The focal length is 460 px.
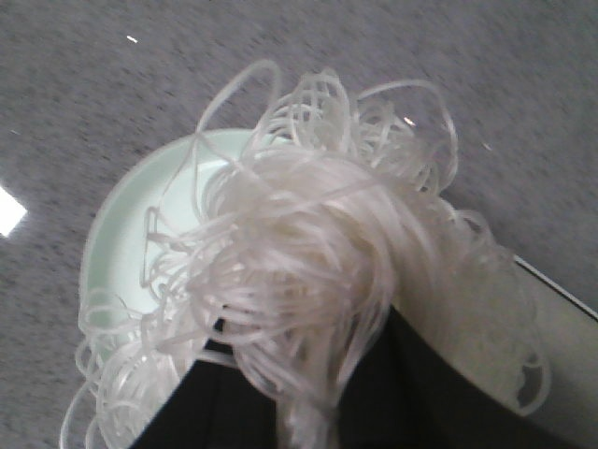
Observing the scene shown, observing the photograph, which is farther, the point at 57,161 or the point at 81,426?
the point at 57,161

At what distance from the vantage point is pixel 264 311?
0.337ft

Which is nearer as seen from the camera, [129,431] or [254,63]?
[129,431]

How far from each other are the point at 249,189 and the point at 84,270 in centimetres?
20.4

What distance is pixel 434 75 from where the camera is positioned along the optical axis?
0.33 m

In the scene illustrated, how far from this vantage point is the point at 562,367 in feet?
0.75

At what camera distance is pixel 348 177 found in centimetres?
13.8

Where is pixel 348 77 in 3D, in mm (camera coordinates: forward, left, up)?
(334, -38, 99)

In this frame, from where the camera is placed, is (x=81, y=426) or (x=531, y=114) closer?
(x=81, y=426)

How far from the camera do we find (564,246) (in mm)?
276

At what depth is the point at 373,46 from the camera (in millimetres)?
339

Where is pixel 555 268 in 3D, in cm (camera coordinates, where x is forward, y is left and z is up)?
(27.1, -15.1, -3.2)

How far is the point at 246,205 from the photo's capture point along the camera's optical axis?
13.6cm

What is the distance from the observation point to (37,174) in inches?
13.28

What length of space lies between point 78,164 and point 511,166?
0.30 meters

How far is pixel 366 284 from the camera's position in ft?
0.37

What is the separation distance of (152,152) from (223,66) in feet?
0.29

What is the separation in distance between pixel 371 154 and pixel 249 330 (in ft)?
0.35

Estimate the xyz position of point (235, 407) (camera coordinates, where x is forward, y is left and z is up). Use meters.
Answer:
(0.077, 0.010, -0.032)

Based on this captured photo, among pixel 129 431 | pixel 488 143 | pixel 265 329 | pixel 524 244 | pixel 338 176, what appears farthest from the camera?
pixel 488 143

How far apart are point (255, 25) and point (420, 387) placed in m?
0.33

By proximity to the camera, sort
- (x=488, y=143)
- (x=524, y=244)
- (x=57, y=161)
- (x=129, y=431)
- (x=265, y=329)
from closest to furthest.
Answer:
(x=265, y=329) < (x=129, y=431) < (x=524, y=244) < (x=488, y=143) < (x=57, y=161)

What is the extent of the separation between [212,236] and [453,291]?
0.238ft
